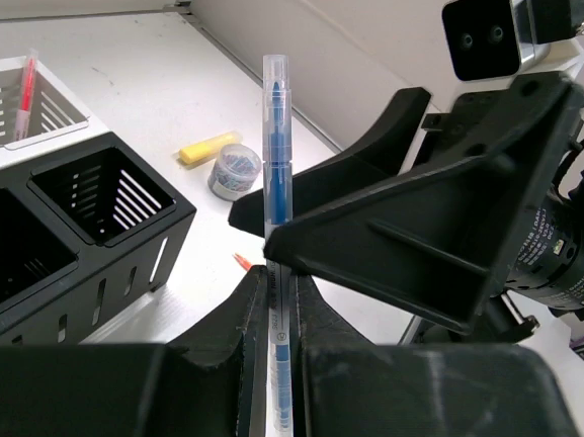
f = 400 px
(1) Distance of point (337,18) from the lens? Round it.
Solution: 71 centimetres.
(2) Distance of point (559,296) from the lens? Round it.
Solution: 21 centimetres.
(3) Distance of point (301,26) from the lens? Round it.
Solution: 75 centimetres.
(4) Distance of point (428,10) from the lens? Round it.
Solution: 63 centimetres.
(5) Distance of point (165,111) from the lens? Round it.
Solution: 60 centimetres.
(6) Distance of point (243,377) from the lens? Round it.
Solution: 7 centimetres.
